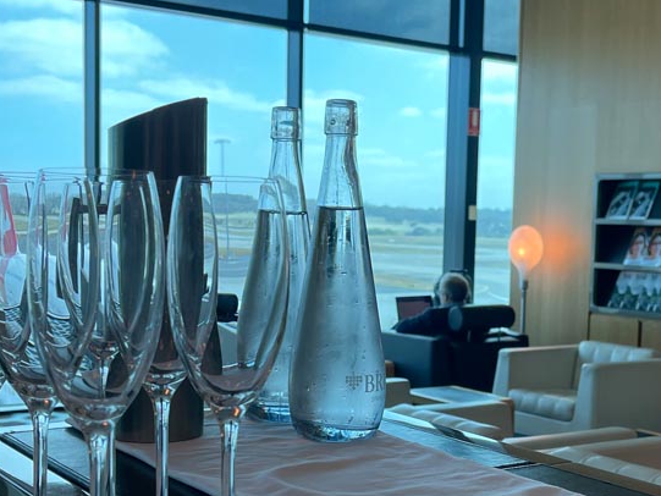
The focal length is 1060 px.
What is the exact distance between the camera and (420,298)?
9.07 m

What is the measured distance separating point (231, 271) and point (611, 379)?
5.42 meters

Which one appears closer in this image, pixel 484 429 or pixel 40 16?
pixel 484 429

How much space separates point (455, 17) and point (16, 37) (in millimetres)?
3773

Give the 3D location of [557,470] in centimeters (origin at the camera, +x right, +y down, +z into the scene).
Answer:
(26, 26, 120)

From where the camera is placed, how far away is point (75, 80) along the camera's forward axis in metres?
7.63

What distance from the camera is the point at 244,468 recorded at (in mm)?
1064

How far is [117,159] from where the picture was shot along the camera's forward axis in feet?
3.79

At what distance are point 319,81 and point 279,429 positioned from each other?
24.9ft

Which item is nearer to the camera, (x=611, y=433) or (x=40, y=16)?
(x=611, y=433)

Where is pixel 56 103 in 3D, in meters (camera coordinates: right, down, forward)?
(-1.86, -0.99, 7.58)

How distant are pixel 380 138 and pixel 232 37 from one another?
5.24ft

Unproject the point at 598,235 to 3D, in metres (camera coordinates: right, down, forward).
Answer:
(2.02, -0.10, 7.90)

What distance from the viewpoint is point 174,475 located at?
1.09 metres

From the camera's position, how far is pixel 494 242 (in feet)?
32.1

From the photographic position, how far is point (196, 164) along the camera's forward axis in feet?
3.86

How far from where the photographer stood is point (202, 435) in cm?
126

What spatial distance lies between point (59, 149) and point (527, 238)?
138 inches

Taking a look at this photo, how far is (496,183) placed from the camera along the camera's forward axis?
9.72m

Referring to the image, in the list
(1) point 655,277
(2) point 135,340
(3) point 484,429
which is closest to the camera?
(2) point 135,340

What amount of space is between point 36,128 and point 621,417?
438cm

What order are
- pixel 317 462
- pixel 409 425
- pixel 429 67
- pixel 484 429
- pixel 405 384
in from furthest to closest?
pixel 429 67 → pixel 405 384 → pixel 484 429 → pixel 409 425 → pixel 317 462

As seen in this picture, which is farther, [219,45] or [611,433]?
[219,45]
